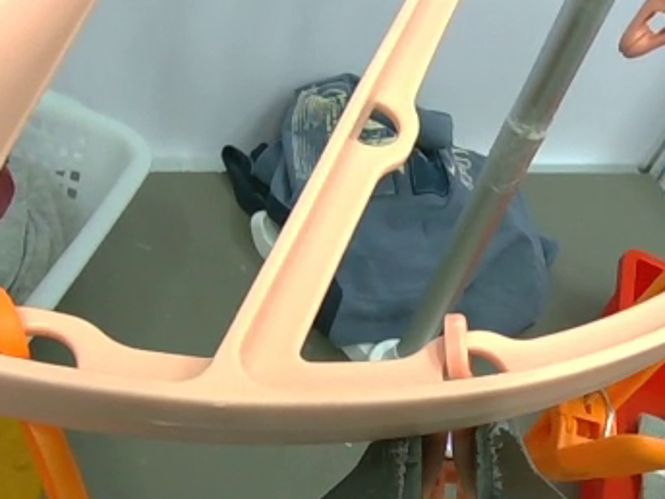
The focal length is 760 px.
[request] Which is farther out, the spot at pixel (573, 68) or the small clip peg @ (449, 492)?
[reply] the spot at pixel (573, 68)
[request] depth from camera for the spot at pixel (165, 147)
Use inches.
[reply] approximately 28.1 inches
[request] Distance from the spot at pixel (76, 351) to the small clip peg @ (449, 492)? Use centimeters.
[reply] approximately 6.3 centimeters
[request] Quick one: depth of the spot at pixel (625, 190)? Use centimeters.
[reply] approximately 93.2 centimeters
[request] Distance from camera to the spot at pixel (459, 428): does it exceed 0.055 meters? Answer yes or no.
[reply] yes
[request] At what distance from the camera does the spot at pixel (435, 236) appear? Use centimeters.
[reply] approximately 65.3 centimeters
